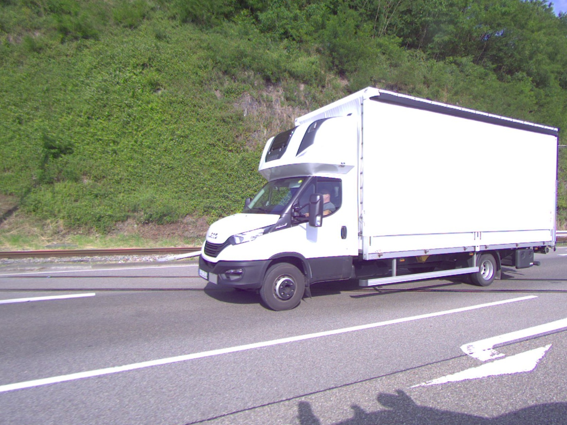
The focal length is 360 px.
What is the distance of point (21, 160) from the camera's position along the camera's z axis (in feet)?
61.5

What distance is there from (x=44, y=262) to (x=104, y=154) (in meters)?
10.6

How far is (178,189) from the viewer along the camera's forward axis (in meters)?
19.7

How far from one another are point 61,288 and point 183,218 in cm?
1068

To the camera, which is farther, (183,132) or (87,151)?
(183,132)

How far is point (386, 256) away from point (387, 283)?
1000 mm

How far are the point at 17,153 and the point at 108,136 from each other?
4405mm

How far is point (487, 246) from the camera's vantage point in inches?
306

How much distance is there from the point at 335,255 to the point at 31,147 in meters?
19.4

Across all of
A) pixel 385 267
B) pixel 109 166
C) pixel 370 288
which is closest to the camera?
pixel 385 267

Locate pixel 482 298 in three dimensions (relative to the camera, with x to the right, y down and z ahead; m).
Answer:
(3.74, 1.56, 6.65)

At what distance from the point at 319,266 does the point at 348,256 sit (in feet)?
2.06

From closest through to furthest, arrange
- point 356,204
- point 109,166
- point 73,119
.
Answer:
point 356,204 < point 109,166 < point 73,119

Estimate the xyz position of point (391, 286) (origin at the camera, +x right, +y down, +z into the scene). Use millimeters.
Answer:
(2352, 1539, 7791)

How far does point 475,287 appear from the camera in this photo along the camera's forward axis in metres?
7.83

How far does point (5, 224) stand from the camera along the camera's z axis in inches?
616

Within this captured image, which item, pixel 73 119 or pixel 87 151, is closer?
pixel 87 151

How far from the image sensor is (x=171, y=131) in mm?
22997

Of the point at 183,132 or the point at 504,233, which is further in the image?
the point at 183,132

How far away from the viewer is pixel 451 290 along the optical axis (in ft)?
24.9

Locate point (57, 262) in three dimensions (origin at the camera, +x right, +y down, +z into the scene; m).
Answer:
(-6.79, 1.43, 11.16)

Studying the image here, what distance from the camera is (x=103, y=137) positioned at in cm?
2160

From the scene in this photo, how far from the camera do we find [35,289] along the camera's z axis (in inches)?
294
